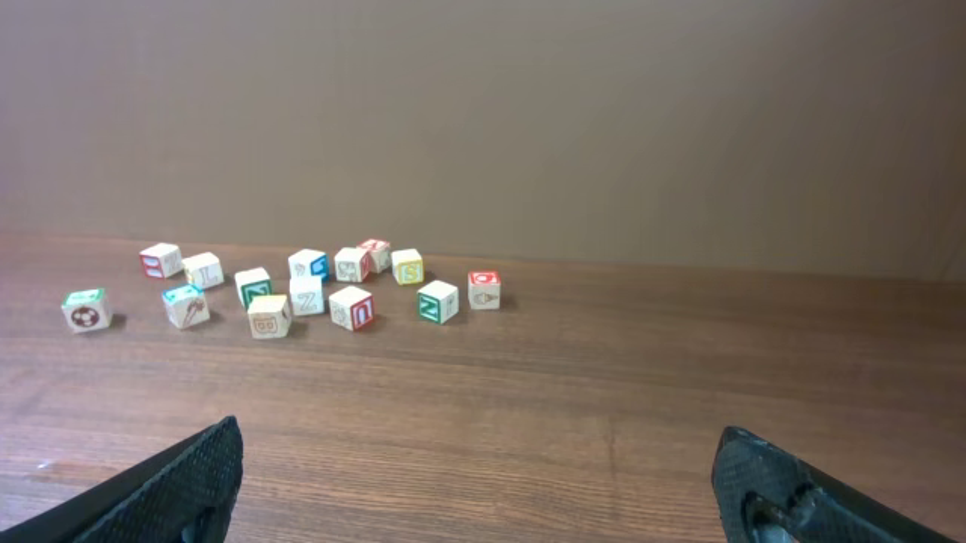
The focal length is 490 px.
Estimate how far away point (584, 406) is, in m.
0.38
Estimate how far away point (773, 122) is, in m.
0.54
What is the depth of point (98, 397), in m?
0.38
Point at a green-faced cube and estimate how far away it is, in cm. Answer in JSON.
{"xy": [85, 308], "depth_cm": 45.5}
